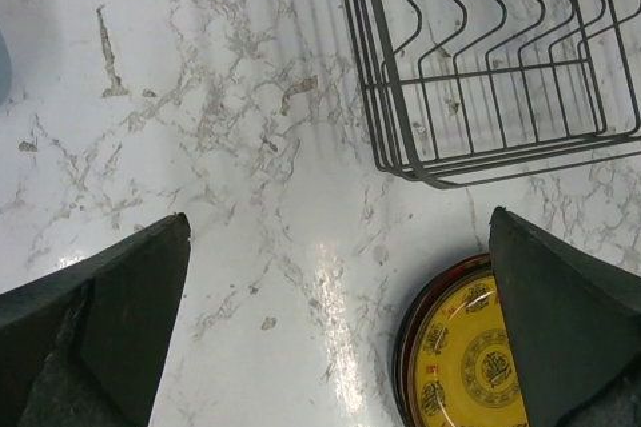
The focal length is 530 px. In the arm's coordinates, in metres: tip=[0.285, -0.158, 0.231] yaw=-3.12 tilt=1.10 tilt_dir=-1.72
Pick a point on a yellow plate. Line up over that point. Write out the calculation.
Yellow plate: at (465, 402)
Where the gripper would land: (242, 248)
Gap right in the image ≈ 0.158 m
Gap up in the image ≈ -0.108 m
Image right, in the arm's axes = (cos(yaw), sin(yaw)) = (cos(-3.12), sin(-3.12)) = (-1.000, -0.022)
Image up, in the arm's axes = (-sin(yaw), cos(yaw)) = (0.022, -1.000)
Move = gap right * image right + gap up * image up = 0.158 * (-1.000, -0.022) + (-0.108) * (0.022, -1.000) = (-0.160, 0.105) m
Target = tip + move = (0.285, -0.158) + (-0.160, 0.105) = (0.125, -0.053) m
Distance to move = sqrt((-0.160)^2 + 0.105^2) = 0.191 m
Lined up before the move (within 0.02 m)? 0.191 >= 0.02, so no
